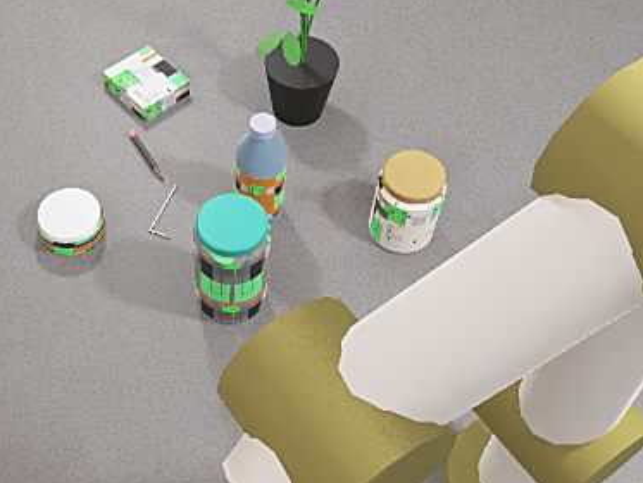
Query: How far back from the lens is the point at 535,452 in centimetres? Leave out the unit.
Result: 86
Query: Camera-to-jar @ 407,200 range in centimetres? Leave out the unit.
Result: 112
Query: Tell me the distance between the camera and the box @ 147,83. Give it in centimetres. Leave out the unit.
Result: 130
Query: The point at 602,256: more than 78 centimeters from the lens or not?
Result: no
